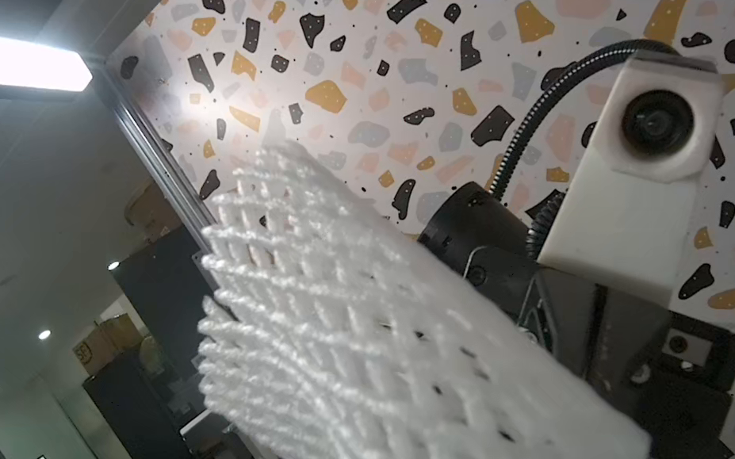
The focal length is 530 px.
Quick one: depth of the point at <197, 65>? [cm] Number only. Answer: 84.0
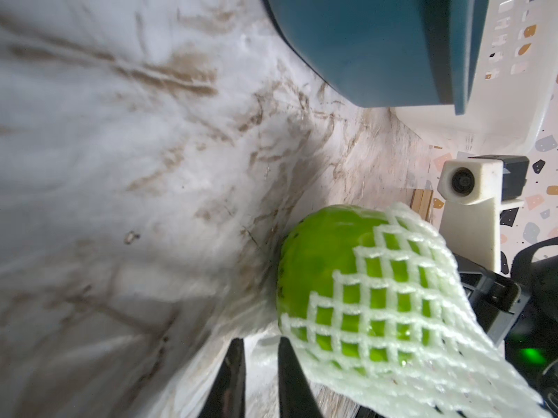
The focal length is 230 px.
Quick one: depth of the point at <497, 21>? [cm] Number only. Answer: 18.4
